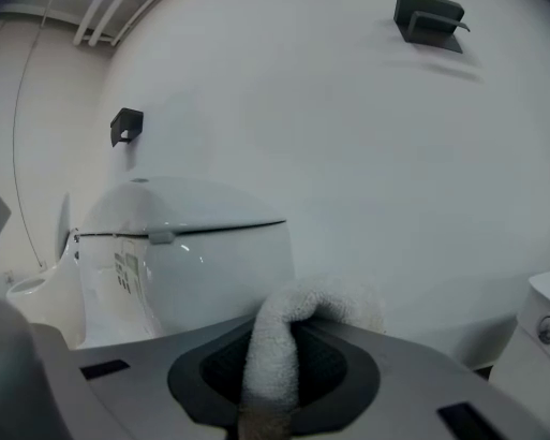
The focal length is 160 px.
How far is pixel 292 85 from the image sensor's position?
0.345 m

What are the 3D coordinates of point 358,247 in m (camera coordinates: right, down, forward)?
(0.186, 0.059, 0.333)

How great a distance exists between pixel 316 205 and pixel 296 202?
0.157ft

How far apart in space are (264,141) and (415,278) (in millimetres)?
488

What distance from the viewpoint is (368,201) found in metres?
0.317

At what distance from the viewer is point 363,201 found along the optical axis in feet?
1.052

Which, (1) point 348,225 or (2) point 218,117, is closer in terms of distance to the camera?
(1) point 348,225

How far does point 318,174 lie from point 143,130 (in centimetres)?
83.4

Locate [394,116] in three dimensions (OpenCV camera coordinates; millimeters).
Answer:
(254, -229, 275)

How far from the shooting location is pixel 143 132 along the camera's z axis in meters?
0.602

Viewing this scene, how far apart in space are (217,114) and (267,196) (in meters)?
0.307

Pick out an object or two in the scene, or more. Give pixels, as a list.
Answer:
- cloth [300,307]

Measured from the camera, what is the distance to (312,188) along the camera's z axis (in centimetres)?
35.9

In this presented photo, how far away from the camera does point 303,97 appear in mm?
340

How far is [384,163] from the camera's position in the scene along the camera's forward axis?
297mm

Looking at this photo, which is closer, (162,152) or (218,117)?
(218,117)

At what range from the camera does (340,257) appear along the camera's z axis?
1.147 ft

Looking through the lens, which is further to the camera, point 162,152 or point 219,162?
point 162,152
